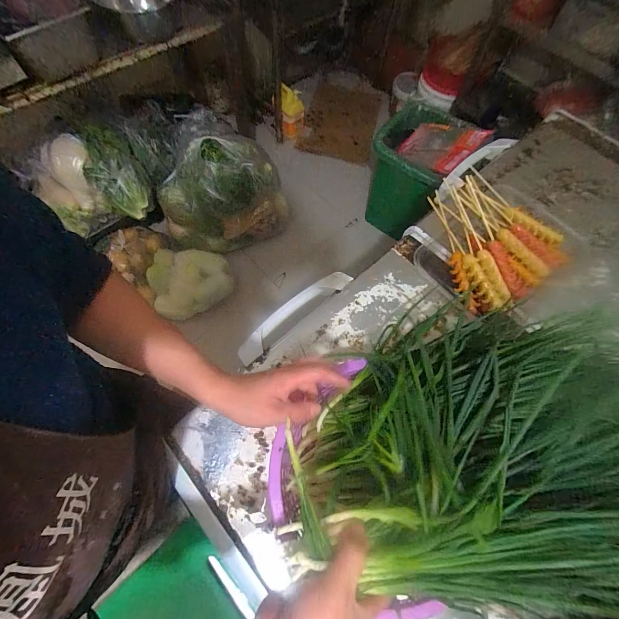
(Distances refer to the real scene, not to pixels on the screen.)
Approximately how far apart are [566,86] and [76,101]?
2.139 m

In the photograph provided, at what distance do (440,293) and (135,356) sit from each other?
0.604 m

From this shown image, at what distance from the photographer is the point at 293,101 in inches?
88.95

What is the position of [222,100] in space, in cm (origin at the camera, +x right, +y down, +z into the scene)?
(-63.0, -150.3, 222.7)

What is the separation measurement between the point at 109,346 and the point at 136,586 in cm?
45.4

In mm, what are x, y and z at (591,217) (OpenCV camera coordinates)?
(731, -238, 803)

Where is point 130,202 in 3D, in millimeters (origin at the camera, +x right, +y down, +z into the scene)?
(-839, -504, 1451)

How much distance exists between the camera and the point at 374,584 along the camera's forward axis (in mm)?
293

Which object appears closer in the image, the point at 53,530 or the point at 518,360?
the point at 53,530

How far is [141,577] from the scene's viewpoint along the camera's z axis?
534mm

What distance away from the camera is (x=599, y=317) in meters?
0.677

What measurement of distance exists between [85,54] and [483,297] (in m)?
1.460

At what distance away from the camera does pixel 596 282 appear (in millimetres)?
718

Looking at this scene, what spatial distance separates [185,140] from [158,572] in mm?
1640

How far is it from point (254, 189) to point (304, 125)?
1149mm

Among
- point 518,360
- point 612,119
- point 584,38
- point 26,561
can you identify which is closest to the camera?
point 26,561

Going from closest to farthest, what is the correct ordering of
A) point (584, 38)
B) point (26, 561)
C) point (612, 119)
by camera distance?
point (26, 561)
point (584, 38)
point (612, 119)

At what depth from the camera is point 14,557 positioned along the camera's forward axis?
21.8 cm

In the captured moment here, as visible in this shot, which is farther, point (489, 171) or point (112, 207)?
point (112, 207)

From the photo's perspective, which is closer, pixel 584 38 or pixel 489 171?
pixel 489 171

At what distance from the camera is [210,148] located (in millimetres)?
1514

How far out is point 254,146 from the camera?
1.652m

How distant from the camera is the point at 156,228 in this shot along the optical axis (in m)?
1.815
